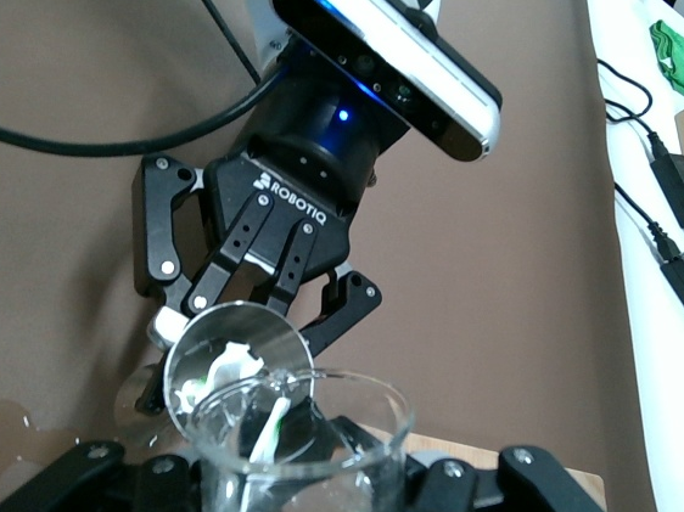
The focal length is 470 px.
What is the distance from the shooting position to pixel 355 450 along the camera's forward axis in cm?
12.2

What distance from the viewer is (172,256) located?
0.627 feet

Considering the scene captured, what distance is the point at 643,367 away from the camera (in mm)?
474

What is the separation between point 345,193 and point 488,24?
0.48 metres

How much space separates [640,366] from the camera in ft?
1.55

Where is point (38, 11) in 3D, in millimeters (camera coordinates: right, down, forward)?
(-206, -166, 322)

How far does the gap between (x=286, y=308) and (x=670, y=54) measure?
3.197ft

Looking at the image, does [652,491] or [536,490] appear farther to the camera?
[652,491]

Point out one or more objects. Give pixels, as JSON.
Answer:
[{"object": "beaker", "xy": [315, 472]}]

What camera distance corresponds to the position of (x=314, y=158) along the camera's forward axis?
218 mm

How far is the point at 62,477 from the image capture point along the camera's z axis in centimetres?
9.9

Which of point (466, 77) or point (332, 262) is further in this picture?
point (332, 262)

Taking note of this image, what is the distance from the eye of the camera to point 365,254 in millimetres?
366

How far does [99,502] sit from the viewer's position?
0.331 ft

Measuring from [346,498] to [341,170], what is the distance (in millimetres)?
154

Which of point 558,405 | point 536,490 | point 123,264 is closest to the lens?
point 536,490

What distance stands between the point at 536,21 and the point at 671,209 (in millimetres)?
327

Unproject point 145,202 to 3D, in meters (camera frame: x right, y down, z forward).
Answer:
(-0.080, -0.022, 0.192)
